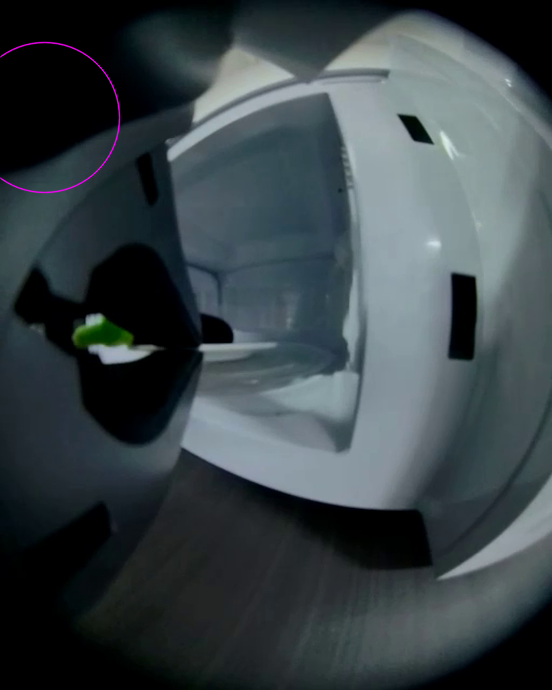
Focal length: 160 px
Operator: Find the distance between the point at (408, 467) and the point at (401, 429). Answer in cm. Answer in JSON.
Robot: {"answer_cm": 1.7}
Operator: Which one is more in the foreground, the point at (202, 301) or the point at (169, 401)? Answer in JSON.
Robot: {"answer": "point at (169, 401)"}
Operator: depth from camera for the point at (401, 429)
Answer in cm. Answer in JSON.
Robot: {"answer_cm": 4.3}
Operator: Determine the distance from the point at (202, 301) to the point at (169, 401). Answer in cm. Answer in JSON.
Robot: {"answer_cm": 31.9}
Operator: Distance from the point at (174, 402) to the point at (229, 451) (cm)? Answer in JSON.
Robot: {"answer_cm": 3.8}
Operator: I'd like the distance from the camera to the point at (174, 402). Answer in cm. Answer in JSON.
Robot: {"answer_cm": 6.3}
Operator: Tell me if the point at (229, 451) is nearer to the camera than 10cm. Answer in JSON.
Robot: {"answer": true}
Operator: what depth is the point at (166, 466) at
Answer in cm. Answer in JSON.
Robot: {"answer_cm": 5.0}
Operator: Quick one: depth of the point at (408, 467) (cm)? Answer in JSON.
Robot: {"answer_cm": 4.1}
